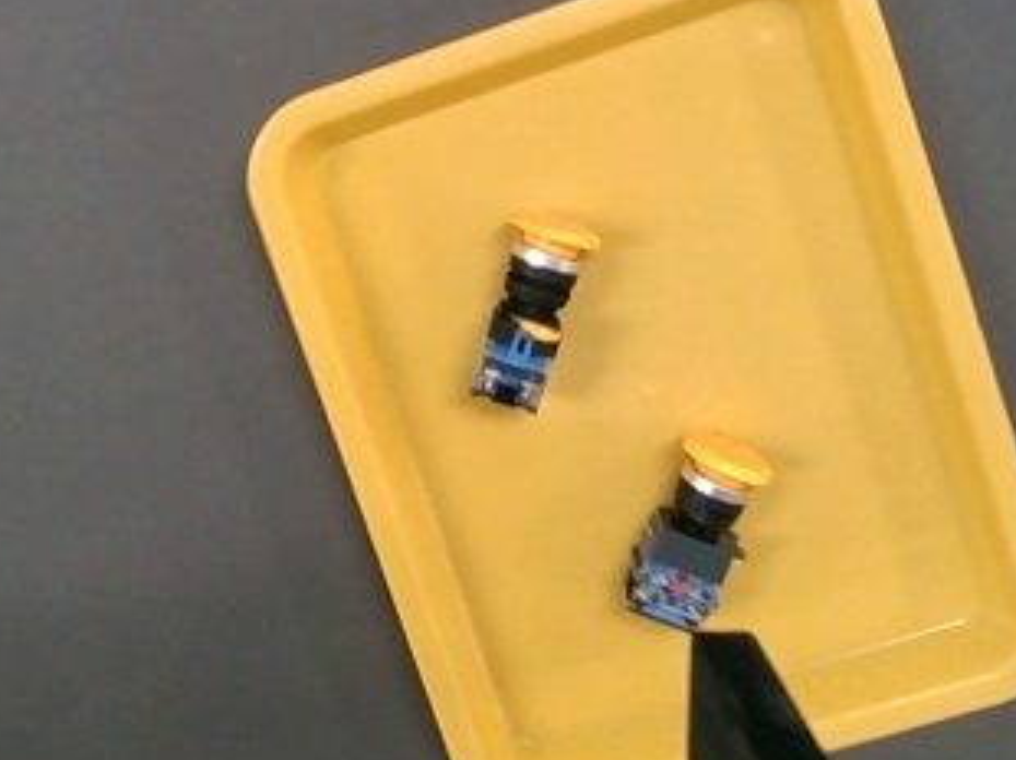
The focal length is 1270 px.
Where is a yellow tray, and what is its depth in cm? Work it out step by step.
Position in the image: (706, 109)
Opposite edges: (356, 493), (965, 290)
Apparent span = sqrt((965 - 356)^2 + (493 - 290)^2) = 642 px
Real span ≈ 26.6 cm
Depth = focal length * real span / apparent span = 1270 * 26.6 / 642 = 52.6 cm
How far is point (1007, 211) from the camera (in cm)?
53.1
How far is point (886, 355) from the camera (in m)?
0.54
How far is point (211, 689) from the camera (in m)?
0.59
